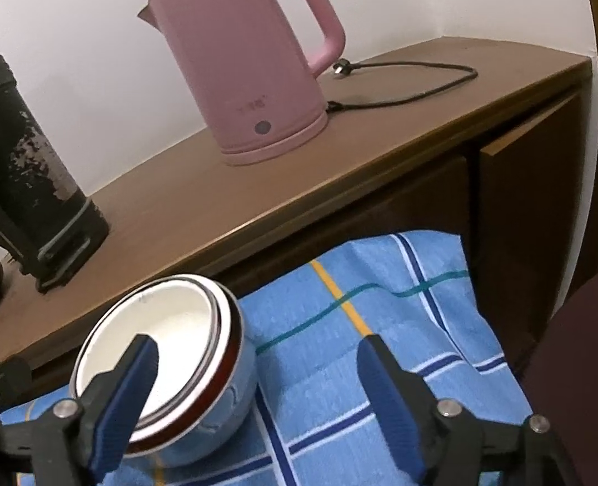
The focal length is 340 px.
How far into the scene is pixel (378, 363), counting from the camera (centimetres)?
10.0 centimetres.

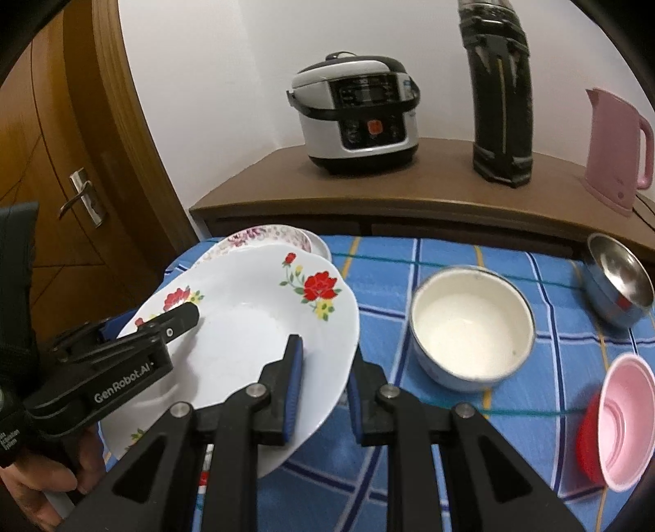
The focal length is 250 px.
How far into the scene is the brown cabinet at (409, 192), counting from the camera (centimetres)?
31.2 centimetres.

